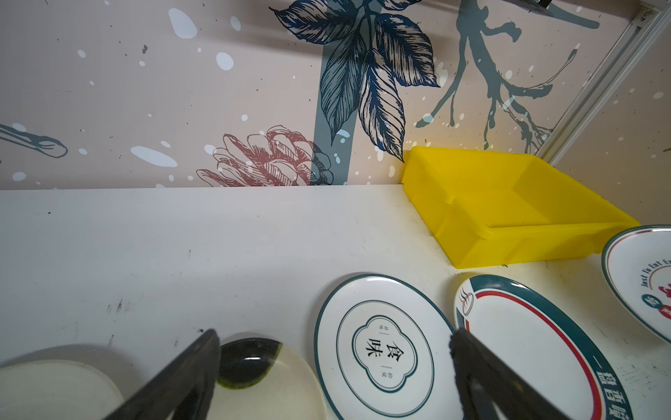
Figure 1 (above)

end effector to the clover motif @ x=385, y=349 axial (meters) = 0.119
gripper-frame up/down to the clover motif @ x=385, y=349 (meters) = down: 0.186
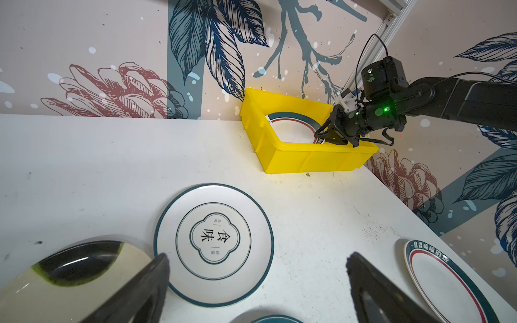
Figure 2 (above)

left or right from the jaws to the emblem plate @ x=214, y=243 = left
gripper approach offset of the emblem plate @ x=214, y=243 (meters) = 0.137
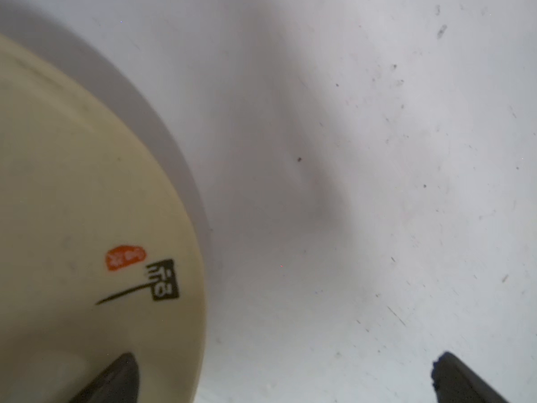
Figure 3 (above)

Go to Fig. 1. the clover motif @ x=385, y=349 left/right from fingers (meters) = right: 0.064
